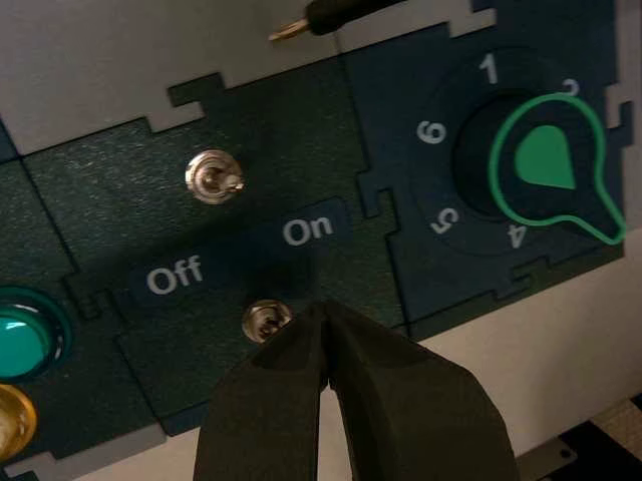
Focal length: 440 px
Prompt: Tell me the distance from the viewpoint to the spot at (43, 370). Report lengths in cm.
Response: About 13.3 cm

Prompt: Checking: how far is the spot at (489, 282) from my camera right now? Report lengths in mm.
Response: About 172 mm

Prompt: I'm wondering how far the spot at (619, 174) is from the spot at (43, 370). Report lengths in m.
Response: About 0.220 m

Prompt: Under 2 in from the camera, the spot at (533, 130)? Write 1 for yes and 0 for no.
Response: 0

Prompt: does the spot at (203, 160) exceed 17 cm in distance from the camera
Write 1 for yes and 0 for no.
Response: 0

